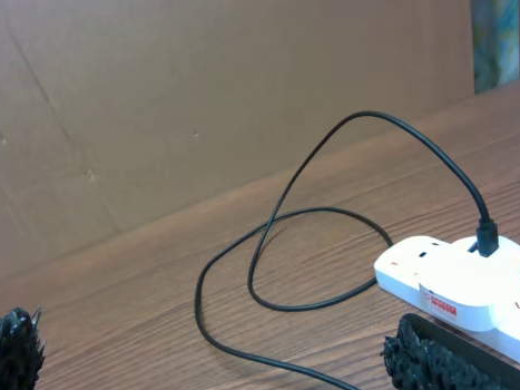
Please say if the white adapter is on the left or right of the tool. Answer in a sentence.
Aligning the TCP with the white adapter requires a shift to the right.
Along the viewing direction, how far away is the white adapter, in mm? Answer in a sentence.
The z-distance from the camera to the white adapter is 230 millimeters.
